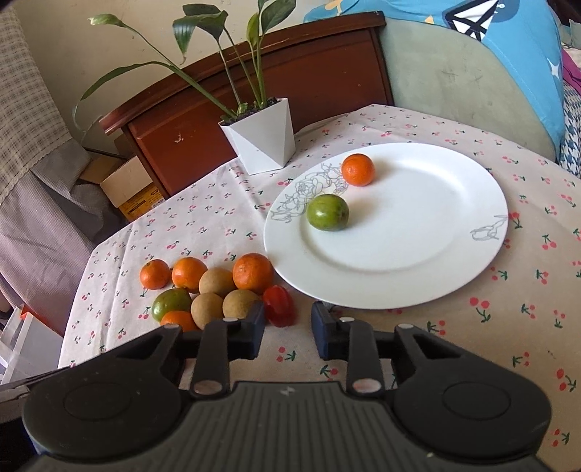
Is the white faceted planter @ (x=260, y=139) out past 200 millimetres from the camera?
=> Yes
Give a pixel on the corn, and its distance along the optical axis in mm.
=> I can't see the corn here.
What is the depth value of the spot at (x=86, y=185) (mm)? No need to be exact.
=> The spot at (x=86, y=185) sits about 452 millimetres away.
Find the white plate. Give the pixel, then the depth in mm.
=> (x=417, y=232), 180 millimetres
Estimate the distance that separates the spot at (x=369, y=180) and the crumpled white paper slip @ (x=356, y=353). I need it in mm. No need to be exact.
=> I can't answer that: there isn't a crumpled white paper slip in the photo.
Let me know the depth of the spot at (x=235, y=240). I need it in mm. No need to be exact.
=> About 258 millimetres.
